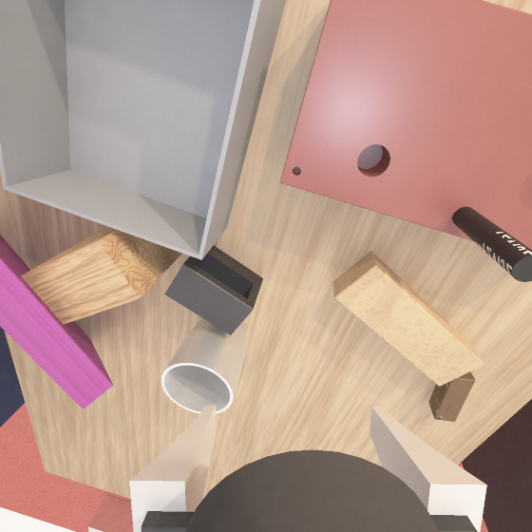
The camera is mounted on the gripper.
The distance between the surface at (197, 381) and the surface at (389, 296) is 18 centimetres.
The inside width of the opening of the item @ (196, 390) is 5 centimetres.
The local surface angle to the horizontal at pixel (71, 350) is 52°.
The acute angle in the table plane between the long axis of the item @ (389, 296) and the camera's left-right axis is 40°.
